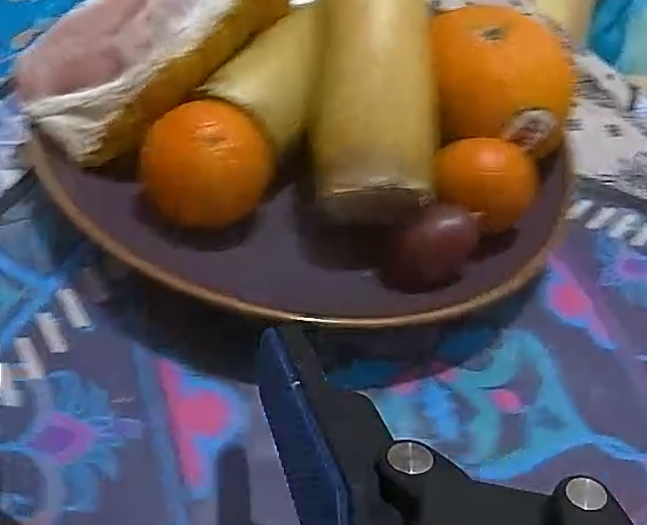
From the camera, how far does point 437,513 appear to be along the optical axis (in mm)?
76

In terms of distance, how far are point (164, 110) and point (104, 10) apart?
1.52 inches

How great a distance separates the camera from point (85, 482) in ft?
0.450

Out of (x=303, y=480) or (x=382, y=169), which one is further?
(x=382, y=169)

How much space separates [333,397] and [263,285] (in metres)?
0.068

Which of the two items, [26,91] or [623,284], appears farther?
[623,284]

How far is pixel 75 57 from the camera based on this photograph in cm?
17.1

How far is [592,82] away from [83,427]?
0.294 metres

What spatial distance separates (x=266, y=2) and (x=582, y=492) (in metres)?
0.171

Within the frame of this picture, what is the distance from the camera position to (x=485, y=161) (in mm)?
176

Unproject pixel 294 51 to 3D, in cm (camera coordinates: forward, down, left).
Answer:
(19.2, -6.7, 0.7)

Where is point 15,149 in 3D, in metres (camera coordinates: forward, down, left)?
(0.200, -0.040, 0.109)

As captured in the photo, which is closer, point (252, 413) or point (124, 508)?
point (124, 508)

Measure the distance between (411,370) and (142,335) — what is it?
76 mm

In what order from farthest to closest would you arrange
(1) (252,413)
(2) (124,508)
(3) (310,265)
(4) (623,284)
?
(4) (623,284)
(3) (310,265)
(1) (252,413)
(2) (124,508)

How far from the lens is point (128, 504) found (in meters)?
0.136

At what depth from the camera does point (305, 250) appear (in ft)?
0.603

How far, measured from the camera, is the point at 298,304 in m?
0.156

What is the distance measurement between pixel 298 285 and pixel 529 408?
78mm

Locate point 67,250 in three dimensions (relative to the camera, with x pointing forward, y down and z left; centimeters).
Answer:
(17.8, -0.3, 7.7)

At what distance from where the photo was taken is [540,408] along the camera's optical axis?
173mm

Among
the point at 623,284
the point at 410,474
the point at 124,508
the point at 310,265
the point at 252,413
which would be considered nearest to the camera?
the point at 410,474

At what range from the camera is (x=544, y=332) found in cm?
18.9
